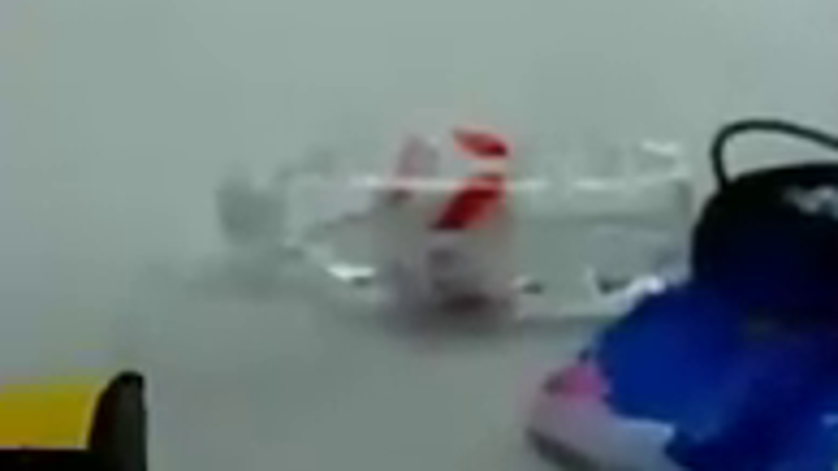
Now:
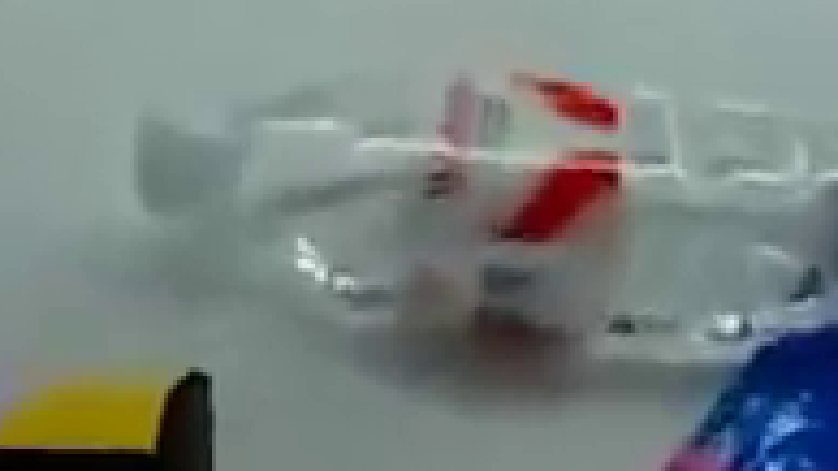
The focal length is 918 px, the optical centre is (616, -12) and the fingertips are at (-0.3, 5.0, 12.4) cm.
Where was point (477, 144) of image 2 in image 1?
[418, 177]
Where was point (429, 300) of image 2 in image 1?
[401, 283]
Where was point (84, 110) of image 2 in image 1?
[174, 178]
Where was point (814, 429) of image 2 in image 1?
[658, 357]
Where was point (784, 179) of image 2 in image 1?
[612, 185]
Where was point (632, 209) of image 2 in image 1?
[513, 213]
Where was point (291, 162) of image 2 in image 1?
[314, 203]
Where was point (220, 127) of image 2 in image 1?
[270, 183]
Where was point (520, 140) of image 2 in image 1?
[444, 172]
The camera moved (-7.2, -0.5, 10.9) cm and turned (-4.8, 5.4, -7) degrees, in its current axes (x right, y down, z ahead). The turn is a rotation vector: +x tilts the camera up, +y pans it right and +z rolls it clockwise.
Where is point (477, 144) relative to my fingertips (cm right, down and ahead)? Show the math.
Same point in image 1: (418, 177)
Lens distortion: small
With the camera's turn undone = (418, 177) rotated by (4.8, -5.4, 7) degrees = (311, 71)
Parallax in x = 311 − 477 = -166 px
Pixels from centre = 311 − 616 = -305 px
Depth = (focal length × move right − pixels from centre × move ahead) / parallax = (918 × (-7.2) − (-305) × 10.9) / (-166) = (-6609.6 − (-3324.5)) / (-166) = -3285.1 / (-166) = 19.8 cm
Right of the camera = (x − centre x) × depth / focal length = (477 − 616) × 19.8 / 918 = -3.0 cm
Down from the camera = (y − centre y) × depth / focal length = (144 − (-12)) × 19.8 / 918 = 3.4 cm
Offset = (right, down, depth) − fingertips = (-3.0, 3.4, 19.8) − (-0.3, 5.0, 12.4) = (-2.7, -1.6, 7.4) cm
Would closing now pinch that exact spot? no
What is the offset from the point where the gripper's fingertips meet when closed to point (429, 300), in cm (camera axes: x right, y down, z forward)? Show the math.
Same point in image 1: (401, 283)
Lens distortion: large, but it has little effect on this depth
With the camera's turn undone = (401, 283) rotated by (4.8, -5.4, 7) degrees = (283, 174)
Parallax in x = 283 − 429 = -146 px
Pixels from centre = 283 − 616 = -333 px
Depth = (focal length × move right − pixels from centre × move ahead) / parallax = (918 × (-7.2) − (-333) × 10.9) / (-146) = (-6609.6 − (-3629.7)) / (-146) = -2979.9 / (-146) = 20.4 cm
Right of the camera ≈ -4.4 cm
Down from the camera ≈ 7.3 cm
Offset = (right, down, depth) − fingertips = (-4.4, 7.3, 20.4) − (-0.3, 5.0, 12.4) = (-4.1, 2.3, 8.0) cm
Would closing now pinch that exact spot? no
